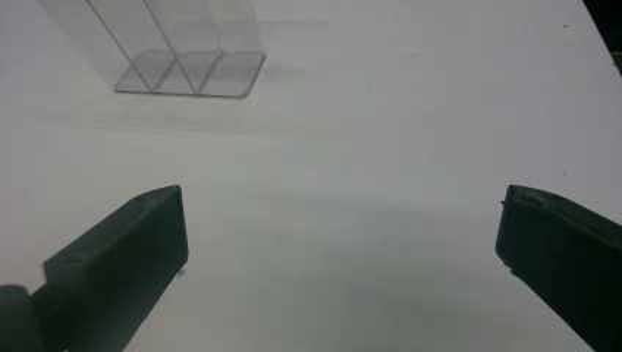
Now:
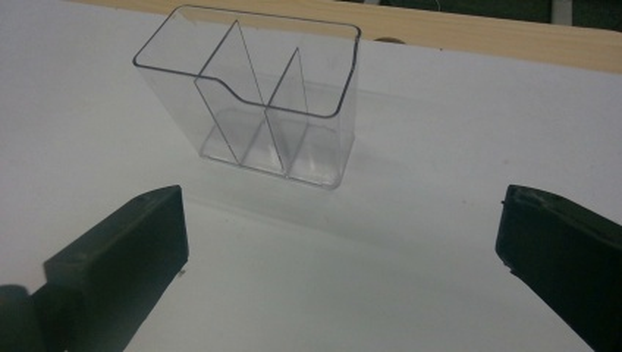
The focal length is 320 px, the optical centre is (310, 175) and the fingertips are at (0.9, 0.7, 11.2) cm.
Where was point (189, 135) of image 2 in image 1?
[105, 77]
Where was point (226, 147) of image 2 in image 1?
[140, 81]
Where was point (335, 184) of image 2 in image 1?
[245, 94]
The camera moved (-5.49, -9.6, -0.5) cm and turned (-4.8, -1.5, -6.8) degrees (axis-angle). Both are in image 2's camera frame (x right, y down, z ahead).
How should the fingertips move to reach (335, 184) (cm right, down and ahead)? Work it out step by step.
Match in image 1: (245, 94)
Lens distortion: small
Corrected for the turn = (245, 94) rotated by (4.8, 1.5, 6.8) degrees = (264, 58)
Disparity in y = 58 - 184 = -126 px
Pixels from centre = 58 - 175 = -117 px
Depth = (focal length * move down - pixels from centre * move ahead) / disparity = (320 * (-9.6) - (-117) * (-0.5)) / (-126) = (-3072 - 58.5) / (-126) = -3130.5 / (-126) = 24.8 cm
Right of the camera = (x - centre x) * depth / focal length = (335 - 310) * 24.8 / 320 = 1.9 cm
Down from the camera = (y - centre y) * depth / focal length = (184 - 175) * 24.8 / 320 = 0.7 cm
From the fingertips = (right, down, depth) - fingertips = (1.9, 0.7, 24.8) - (0.9, 0.7, 11.2) = (1.0, 0.0, 13.6) cm
Would the fingertips close on that exact spot? no
